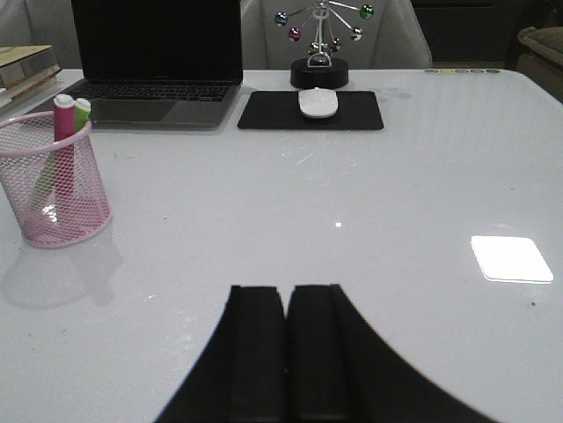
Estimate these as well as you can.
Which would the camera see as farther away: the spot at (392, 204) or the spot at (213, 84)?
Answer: The spot at (213, 84).
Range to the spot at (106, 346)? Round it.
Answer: About 30 cm.
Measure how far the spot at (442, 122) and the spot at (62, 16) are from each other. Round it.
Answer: About 101 cm.
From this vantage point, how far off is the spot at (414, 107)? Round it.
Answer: About 68 cm.
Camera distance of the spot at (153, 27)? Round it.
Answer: About 77 cm.
